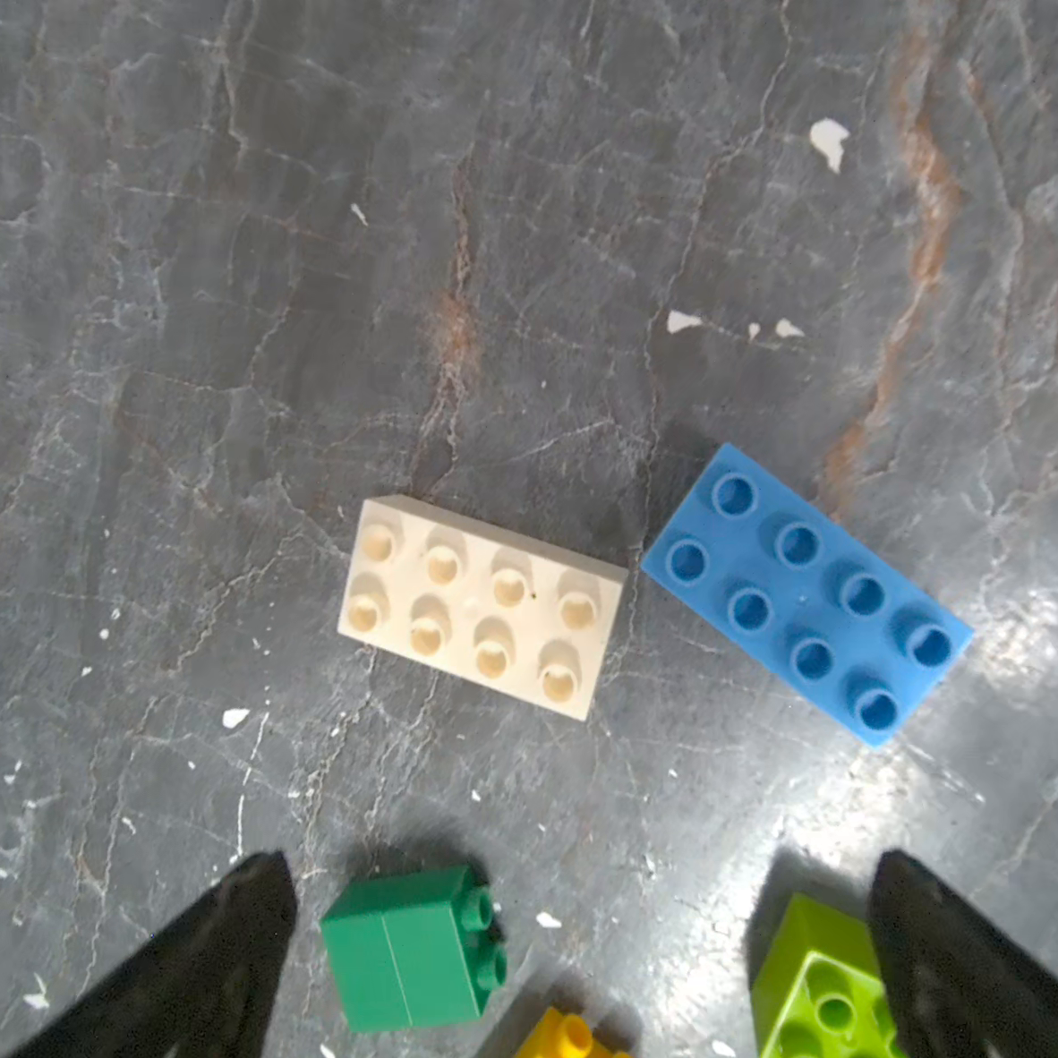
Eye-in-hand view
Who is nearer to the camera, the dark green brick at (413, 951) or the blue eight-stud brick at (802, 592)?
blue eight-stud brick

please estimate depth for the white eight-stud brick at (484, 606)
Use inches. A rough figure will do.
5

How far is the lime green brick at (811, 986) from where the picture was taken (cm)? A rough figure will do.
14

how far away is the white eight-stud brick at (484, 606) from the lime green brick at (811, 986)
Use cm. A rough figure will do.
11

